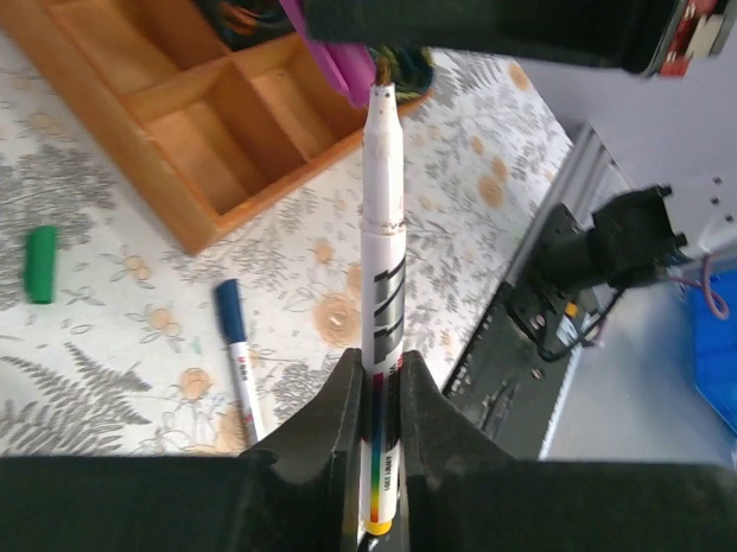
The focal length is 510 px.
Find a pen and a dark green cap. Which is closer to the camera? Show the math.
Pen: at (382, 224), depth ~ 10.5 cm
Dark green cap: at (40, 246), depth ~ 26.8 cm
Depths: 10.5 < 26.8
Closer: pen
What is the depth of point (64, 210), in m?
0.288
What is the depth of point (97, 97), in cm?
28.3
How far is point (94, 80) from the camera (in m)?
0.275
